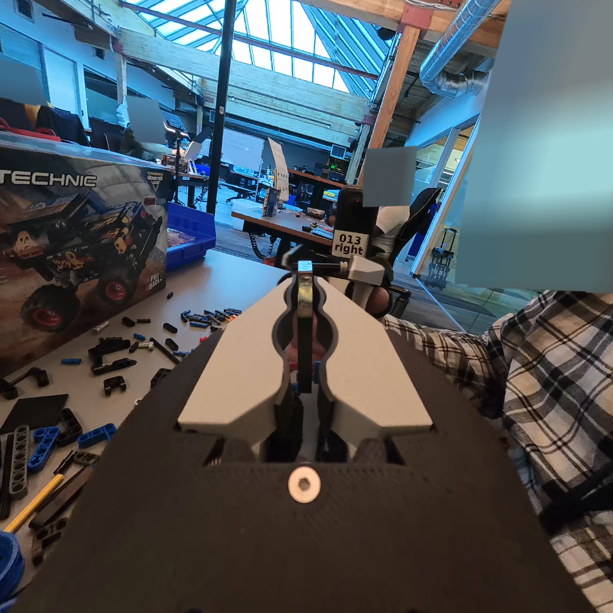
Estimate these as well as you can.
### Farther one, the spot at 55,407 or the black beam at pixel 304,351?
spot at 55,407

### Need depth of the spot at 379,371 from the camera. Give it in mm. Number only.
78

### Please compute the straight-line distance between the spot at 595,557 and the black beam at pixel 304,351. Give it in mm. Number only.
236

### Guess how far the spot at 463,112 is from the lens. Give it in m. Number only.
4.026

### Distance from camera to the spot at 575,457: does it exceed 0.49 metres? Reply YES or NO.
NO

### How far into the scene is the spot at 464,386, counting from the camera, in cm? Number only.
35.2

